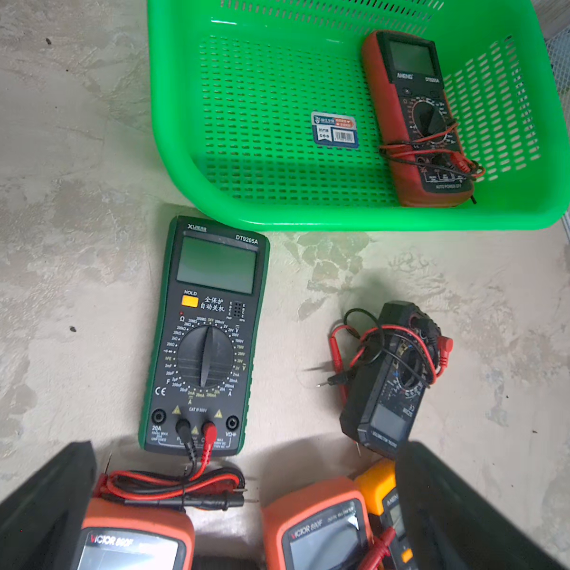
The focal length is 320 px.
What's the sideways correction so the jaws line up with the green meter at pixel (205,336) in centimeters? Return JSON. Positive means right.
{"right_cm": -3.4}

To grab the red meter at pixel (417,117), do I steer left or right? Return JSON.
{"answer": "right"}

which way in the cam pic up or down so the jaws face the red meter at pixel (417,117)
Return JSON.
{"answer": "up"}

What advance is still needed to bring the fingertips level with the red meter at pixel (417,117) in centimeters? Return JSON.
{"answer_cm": 29.8}

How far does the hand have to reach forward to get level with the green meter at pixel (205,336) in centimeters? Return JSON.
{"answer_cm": 13.7}

